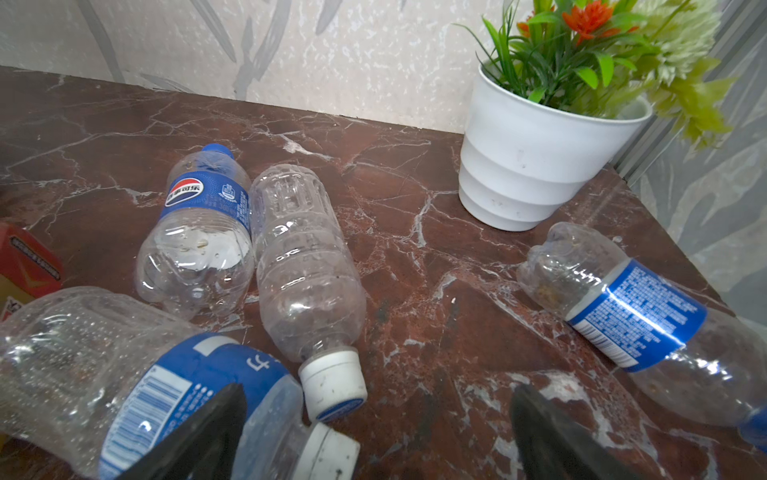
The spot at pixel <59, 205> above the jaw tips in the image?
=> Yes.
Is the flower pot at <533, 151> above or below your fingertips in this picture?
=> In the picture, the flower pot at <533, 151> is above the fingertips.
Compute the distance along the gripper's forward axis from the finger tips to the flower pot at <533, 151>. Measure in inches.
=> 5.7 inches along the approach axis.
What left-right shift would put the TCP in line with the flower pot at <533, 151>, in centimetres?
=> Roughly 12.1 centimetres to the right.
